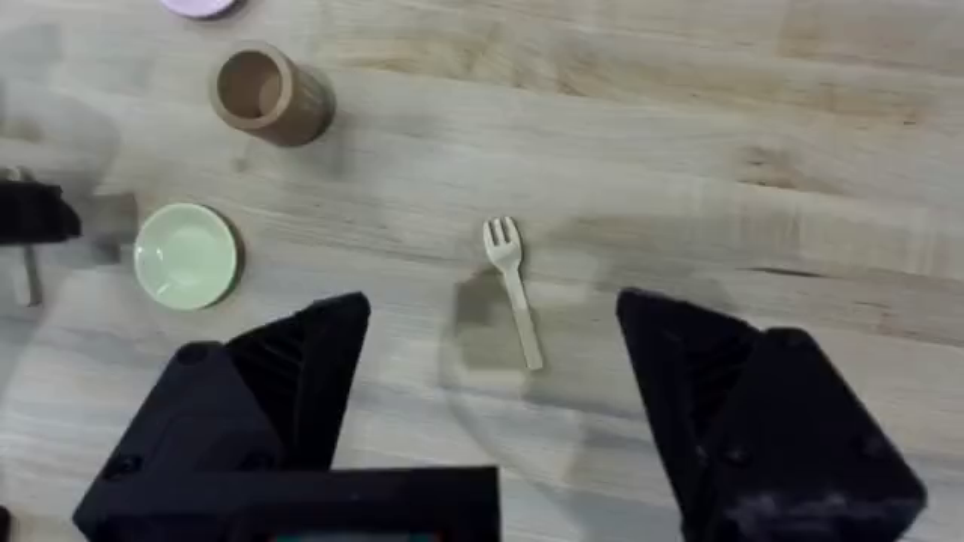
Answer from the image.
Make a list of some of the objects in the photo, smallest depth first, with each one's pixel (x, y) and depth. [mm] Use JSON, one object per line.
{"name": "brown wooden cup", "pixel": [255, 88], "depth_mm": 380}
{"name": "beige plastic fork", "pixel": [502, 240], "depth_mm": 395}
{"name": "light green bowl", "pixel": [186, 256], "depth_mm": 415}

